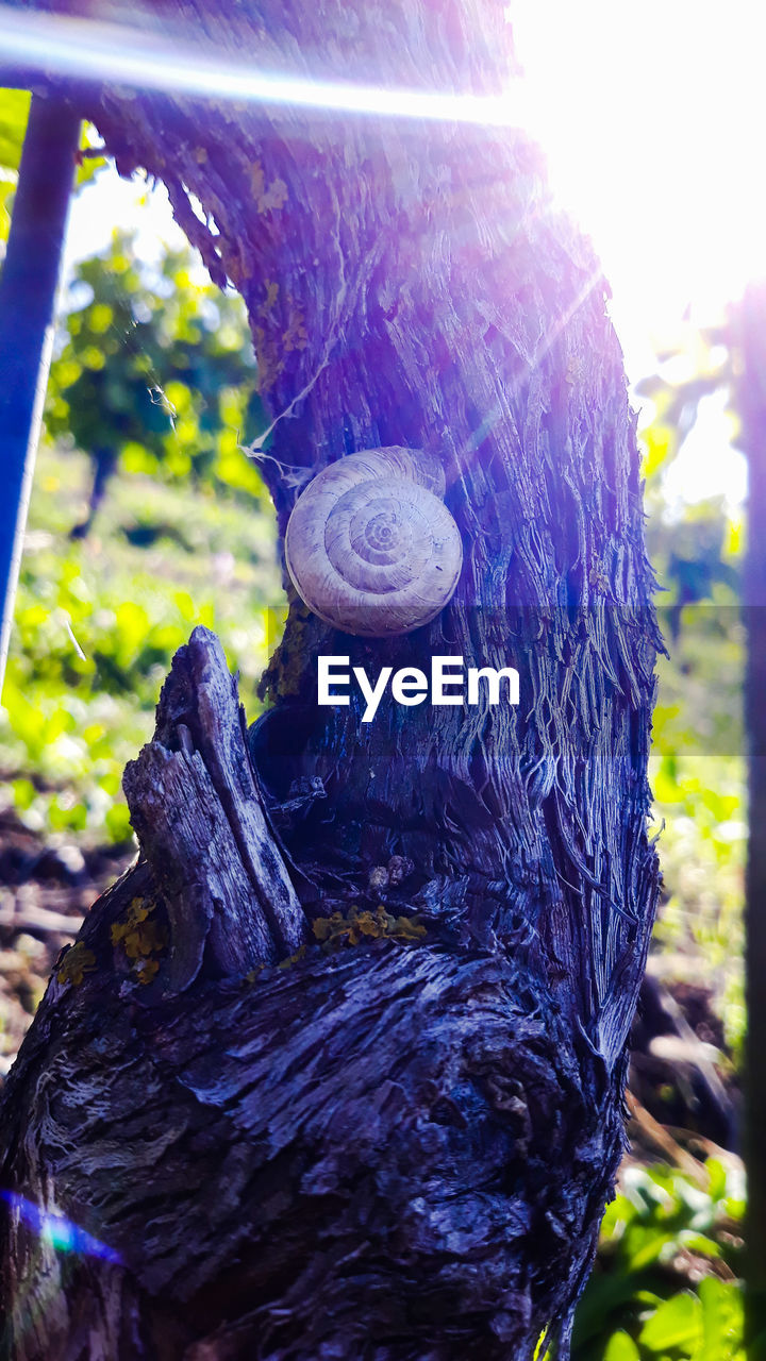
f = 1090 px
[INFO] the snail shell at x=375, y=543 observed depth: 11.0 cm
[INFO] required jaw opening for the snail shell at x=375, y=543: 1.9 cm
